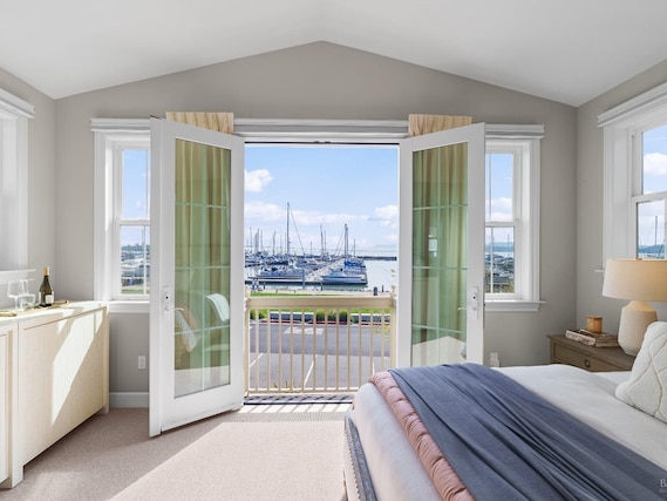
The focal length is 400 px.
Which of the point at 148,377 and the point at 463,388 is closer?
the point at 463,388

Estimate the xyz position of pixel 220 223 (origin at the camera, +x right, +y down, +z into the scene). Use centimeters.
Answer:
(-90, -22, 318)

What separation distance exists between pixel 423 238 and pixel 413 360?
989mm

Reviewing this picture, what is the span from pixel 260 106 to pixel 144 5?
108 centimetres

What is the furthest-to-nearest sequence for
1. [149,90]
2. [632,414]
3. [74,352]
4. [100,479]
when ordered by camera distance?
[149,90] → [74,352] → [100,479] → [632,414]

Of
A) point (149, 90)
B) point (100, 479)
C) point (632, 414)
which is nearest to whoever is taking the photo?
point (632, 414)

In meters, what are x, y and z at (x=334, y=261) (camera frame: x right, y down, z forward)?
(0.01, 0.15, 5.96)

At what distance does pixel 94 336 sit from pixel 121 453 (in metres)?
0.90

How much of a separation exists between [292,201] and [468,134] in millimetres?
3519

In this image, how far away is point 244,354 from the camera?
11.7 feet

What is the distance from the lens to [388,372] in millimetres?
2016

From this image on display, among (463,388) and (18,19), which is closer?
(463,388)

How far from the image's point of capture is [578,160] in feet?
11.1

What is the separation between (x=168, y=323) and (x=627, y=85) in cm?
370

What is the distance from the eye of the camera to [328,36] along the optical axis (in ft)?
10.7

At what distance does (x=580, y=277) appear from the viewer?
3383 mm

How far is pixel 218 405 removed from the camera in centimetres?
312

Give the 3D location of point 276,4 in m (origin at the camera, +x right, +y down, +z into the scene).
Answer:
(-0.39, -1.66, 2.70)

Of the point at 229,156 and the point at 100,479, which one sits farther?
the point at 229,156

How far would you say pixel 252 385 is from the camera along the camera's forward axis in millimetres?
4020

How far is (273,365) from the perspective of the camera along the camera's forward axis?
4543mm

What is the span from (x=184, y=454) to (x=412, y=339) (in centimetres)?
183

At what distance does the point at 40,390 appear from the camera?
94.8 inches
